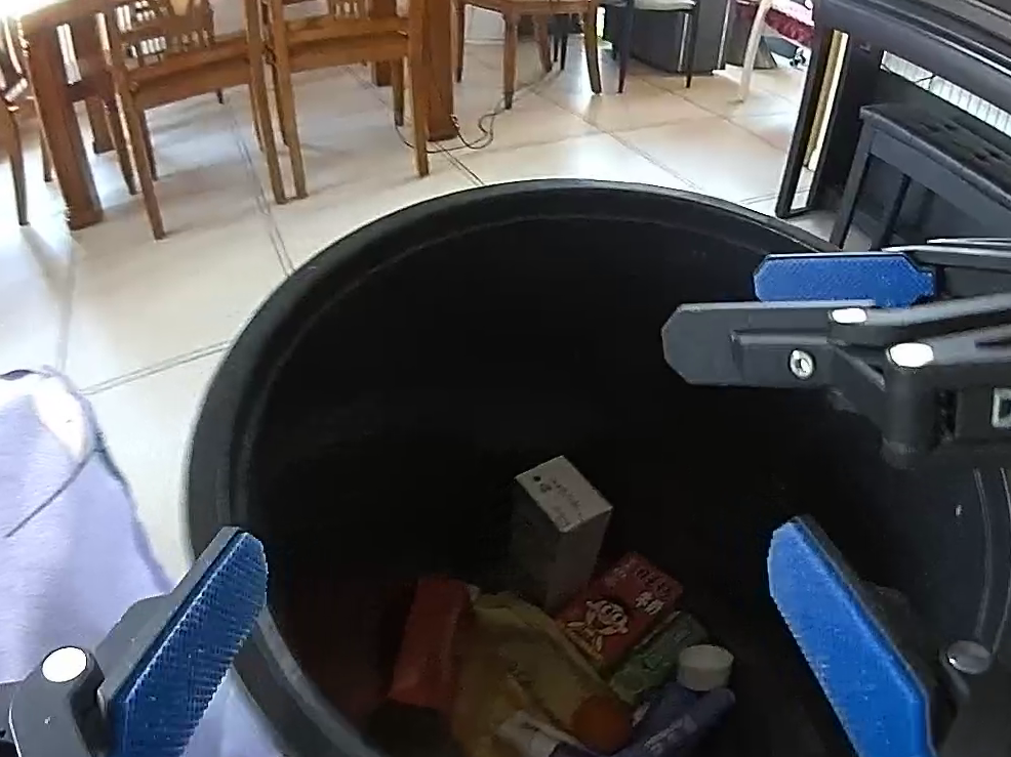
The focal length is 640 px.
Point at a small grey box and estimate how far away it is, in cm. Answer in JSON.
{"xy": [561, 531], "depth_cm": 35.4}
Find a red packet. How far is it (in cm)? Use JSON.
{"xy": [622, 612], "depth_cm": 40.5}
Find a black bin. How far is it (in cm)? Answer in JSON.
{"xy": [367, 254], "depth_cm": 24.0}
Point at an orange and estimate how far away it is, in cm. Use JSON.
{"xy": [600, 722], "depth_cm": 35.7}
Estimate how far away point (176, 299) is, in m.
1.42
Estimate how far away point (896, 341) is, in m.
0.10
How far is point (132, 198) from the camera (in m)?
1.82
